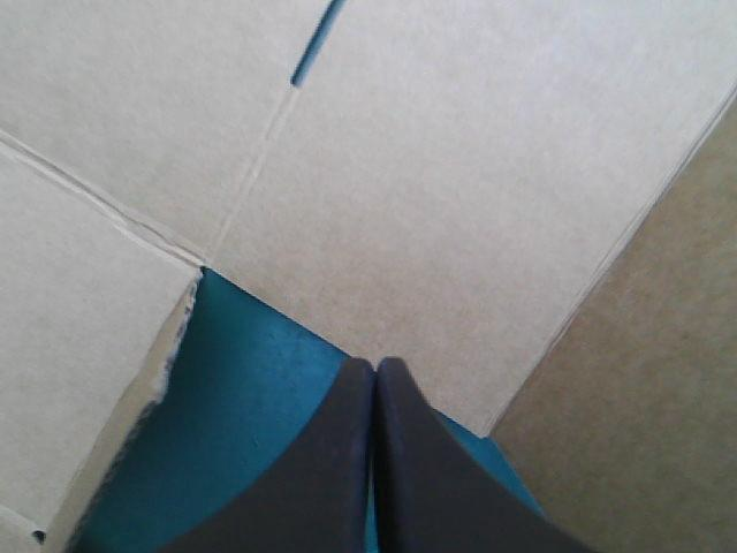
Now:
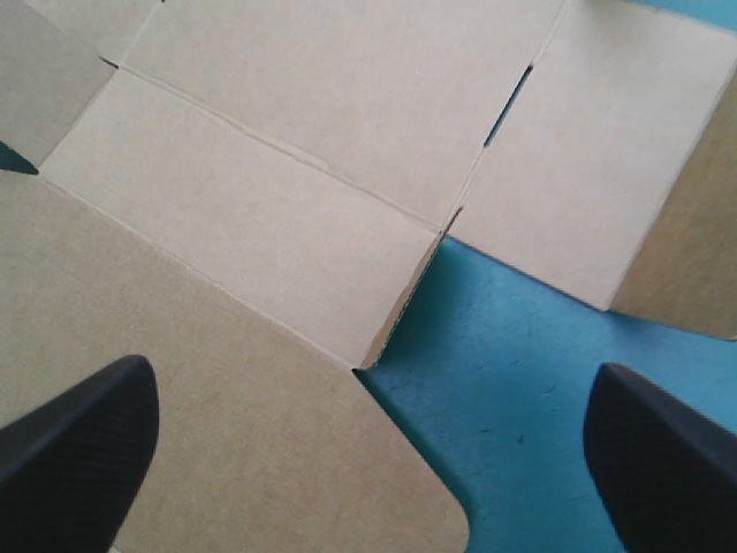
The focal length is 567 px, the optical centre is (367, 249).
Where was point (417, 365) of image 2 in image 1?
[158, 509]
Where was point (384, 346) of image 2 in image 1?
[97, 474]
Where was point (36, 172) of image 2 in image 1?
out of view
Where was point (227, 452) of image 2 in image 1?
out of view
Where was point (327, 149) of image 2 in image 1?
out of view
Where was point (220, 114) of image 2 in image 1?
out of view
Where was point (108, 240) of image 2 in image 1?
out of view
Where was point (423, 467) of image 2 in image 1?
out of view
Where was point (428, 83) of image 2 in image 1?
out of view
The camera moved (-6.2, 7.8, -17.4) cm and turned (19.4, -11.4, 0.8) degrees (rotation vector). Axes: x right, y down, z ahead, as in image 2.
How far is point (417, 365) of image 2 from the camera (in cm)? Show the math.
Match in image 1: (158, 509)
Lens distortion: small
Without the rotation = (158, 509) rotated by (-19.4, 11.4, -0.8) degrees = (250, 773)
Shift in y = 773 - 365 = 408 px
Pixels from centre = 773 - 249 = 524 px
Depth = (focal length × move down - pixels from centre × move ahead) / shift = (567 × 7.8 - 524 × (-17.4)) / 408 = (4422.6 - (-9117.6)) / 408 = 13540.2 / 408 = 33.2 cm
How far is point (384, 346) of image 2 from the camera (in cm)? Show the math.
Match in image 1: (97, 474)
Lens distortion: small
Without the rotation = (97, 474) rotated by (-19.4, 11.4, -0.8) degrees = (188, 714)
Shift in y = 714 - 346 = 368 px
Pixels from centre = 714 - 249 = 465 px
Depth = (focal length × move down - pixels from centre × move ahead) / shift = (567 × 7.8 - 465 × (-17.4)) / 368 = (4422.6 - (-8091)) / 368 = 12513.6 / 368 = 34.0 cm
